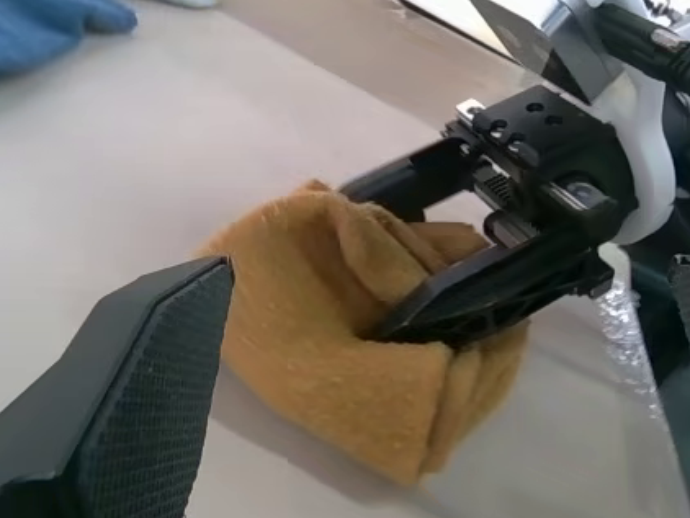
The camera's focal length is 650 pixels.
How far back is pixel <581, 394> relative to pixel <131, 352>, as seen by the camera? -> Pixel <581, 394> sits 17.5 centimetres further back.
In terms of distance to the camera, which is greater: pixel <450, 267> or pixel <170, 345>? -> It would be pixel <450, 267>.
Estimate the camera's range to pixel <573, 134>. -> It's about 19.3 centimetres away.
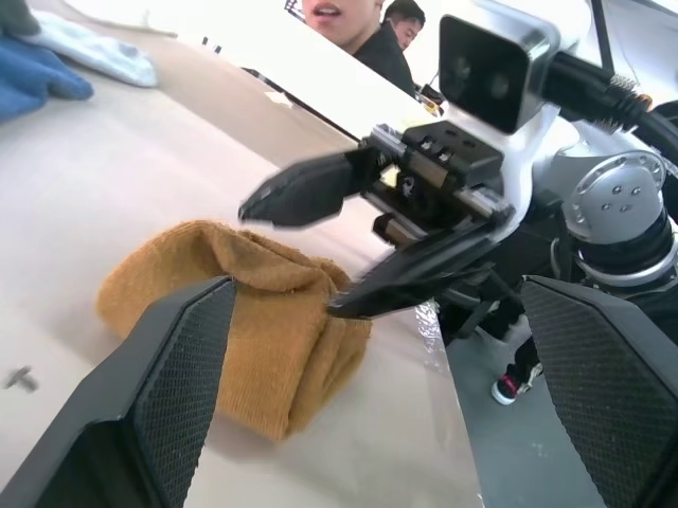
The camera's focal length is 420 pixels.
How far back is pixel <303, 451> relative to pixel <584, 329>, as seen by the camera? -> Pixel <303, 451> sits 7.8 centimetres further back.
In terms of distance to the camera, which is greater: pixel <69, 202> or pixel <598, 220>? -> It would be pixel <598, 220>.
Estimate the camera's range to pixel <590, 78>. -> It's about 13.6 centimetres away.
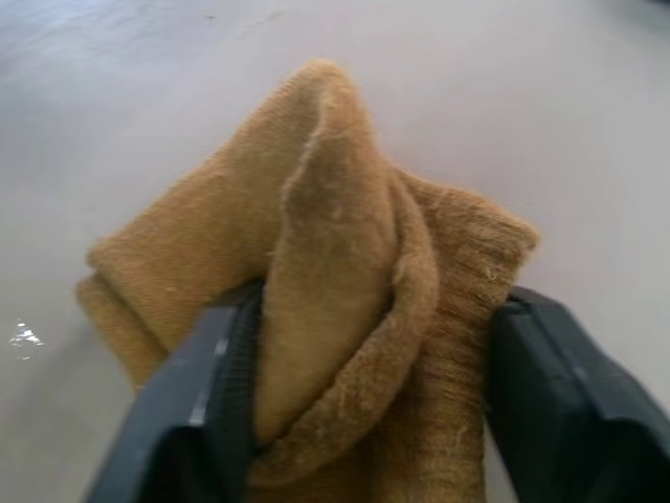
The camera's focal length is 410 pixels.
In terms of distance to the camera, which is greater: pixel <360, 155> or pixel <86, 35>? -> It would be pixel <86, 35>.
Estimate the camera's range to pixel <364, 385>. -> It's about 7.1 centimetres away.
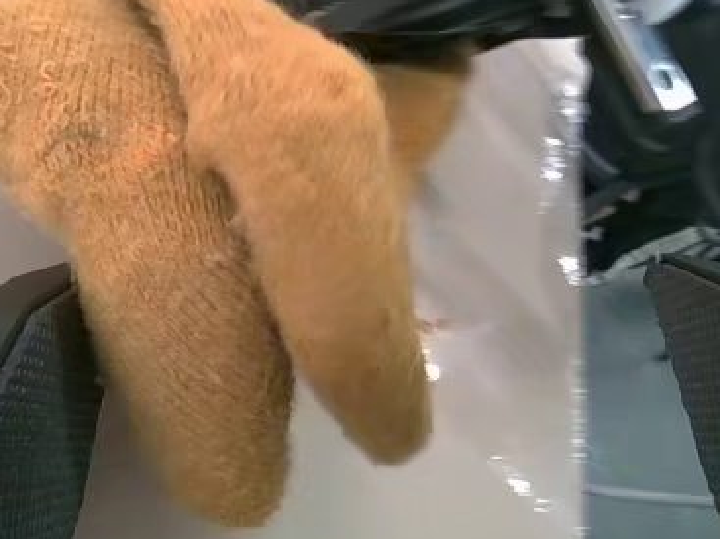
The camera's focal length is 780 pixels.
In terms of distance to the camera, which is greater: pixel <485, 461> or pixel <514, 165>? -> It would be pixel <514, 165>.
Estimate the camera's range to pixel <171, 361>. -> It's about 8.0 centimetres away.
